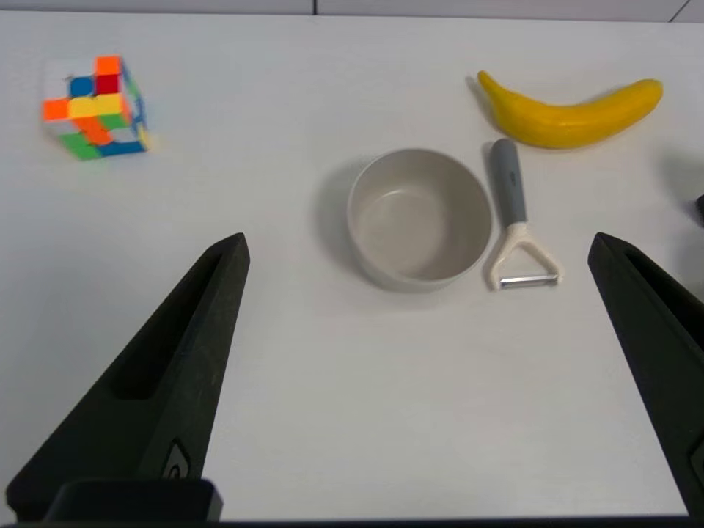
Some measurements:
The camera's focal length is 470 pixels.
Of the spot at pixel x=201, y=306 and the peeler, which sits deeper in the scene?

the peeler

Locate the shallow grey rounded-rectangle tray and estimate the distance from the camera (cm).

I can't tell, because I don't see any shallow grey rounded-rectangle tray.

Give the depth of the spot at pixel x=658, y=323 relative to the camera. (in cm)

8.8 cm

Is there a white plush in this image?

nope

